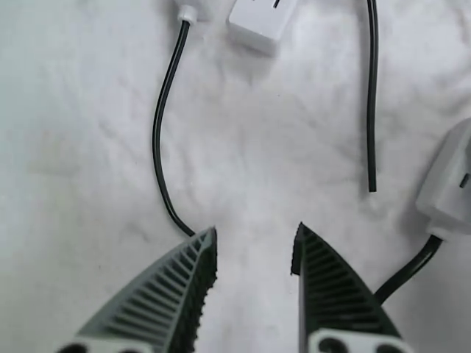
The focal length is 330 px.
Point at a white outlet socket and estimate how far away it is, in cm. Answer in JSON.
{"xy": [257, 19], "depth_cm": 16.3}
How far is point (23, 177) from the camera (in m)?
0.201
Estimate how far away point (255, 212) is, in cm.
17.6
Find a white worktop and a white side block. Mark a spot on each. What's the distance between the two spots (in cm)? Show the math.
White worktop: pixel (89, 148), depth ≈ 19.6 cm
White side block: pixel (448, 183), depth ≈ 14.3 cm
Gap in the image plane ≈ 17.8 cm
Depth gap = 19.6 − 14.3 = 5.3 cm
Distance = √(gap in the image plane² + depth gap²) = √(17.8² + 5.3²) = 18.6 cm
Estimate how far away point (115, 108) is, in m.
0.195
